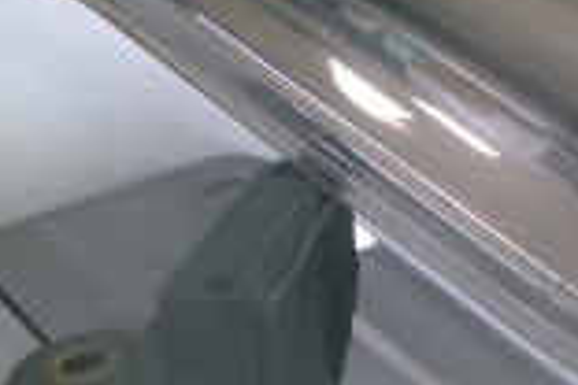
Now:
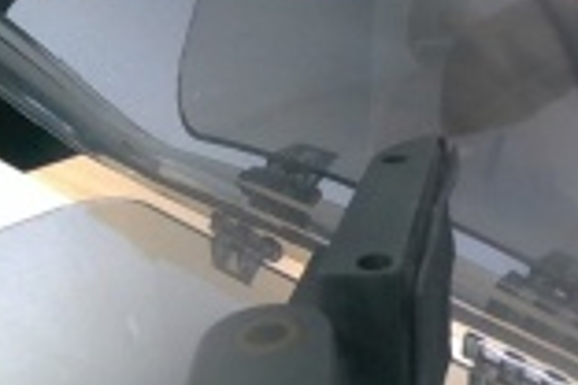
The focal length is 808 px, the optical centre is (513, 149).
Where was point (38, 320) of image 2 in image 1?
hidden
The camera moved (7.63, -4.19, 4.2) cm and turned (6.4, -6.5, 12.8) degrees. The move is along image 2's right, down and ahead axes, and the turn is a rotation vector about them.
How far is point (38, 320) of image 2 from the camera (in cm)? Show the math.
Same point in image 1: hidden, so can't triangulate
Depth by eye ≈ 25.9 cm
